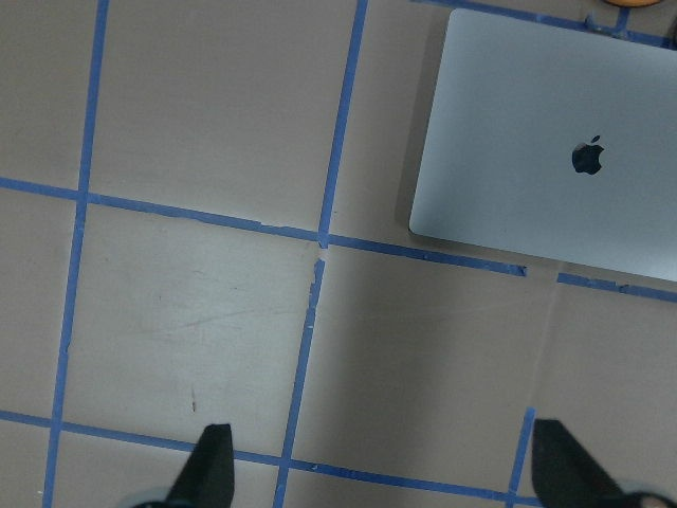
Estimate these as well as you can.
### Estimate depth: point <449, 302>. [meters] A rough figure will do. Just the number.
0.49

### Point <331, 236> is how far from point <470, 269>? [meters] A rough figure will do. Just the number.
0.14

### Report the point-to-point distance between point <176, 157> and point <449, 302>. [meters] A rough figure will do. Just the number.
0.30

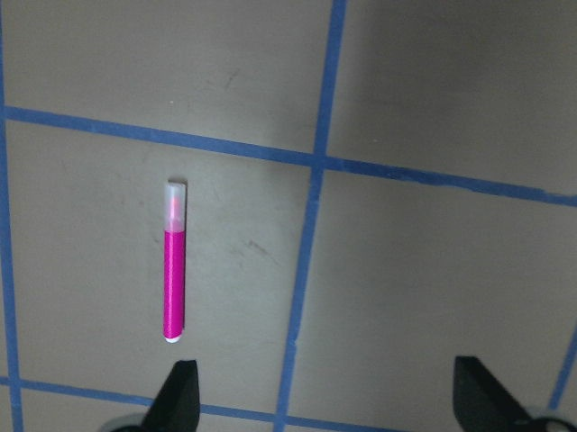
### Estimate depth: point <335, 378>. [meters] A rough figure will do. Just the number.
0.36

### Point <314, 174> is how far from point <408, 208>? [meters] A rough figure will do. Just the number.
0.08

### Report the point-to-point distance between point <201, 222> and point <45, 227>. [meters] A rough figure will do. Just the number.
0.12

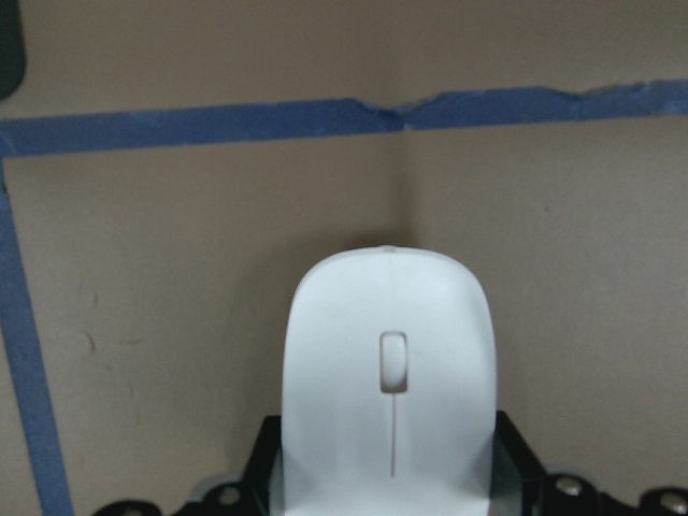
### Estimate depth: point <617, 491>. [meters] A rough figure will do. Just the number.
0.17

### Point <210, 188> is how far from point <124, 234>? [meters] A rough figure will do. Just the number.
0.03

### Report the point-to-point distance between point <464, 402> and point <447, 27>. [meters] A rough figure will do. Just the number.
0.10

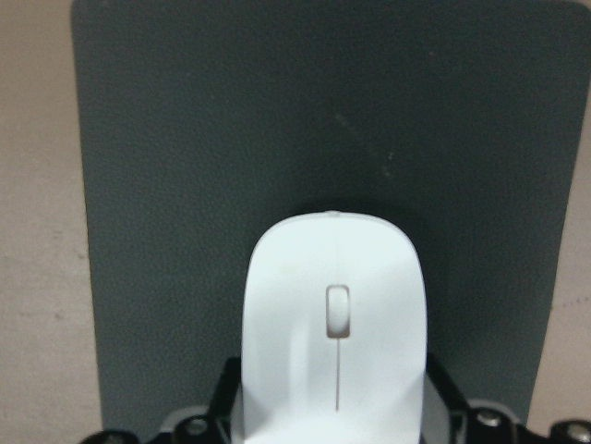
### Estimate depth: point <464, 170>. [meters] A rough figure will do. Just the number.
0.14

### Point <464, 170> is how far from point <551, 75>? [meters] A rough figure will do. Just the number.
0.04

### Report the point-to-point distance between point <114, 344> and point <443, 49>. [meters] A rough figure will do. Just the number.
0.15

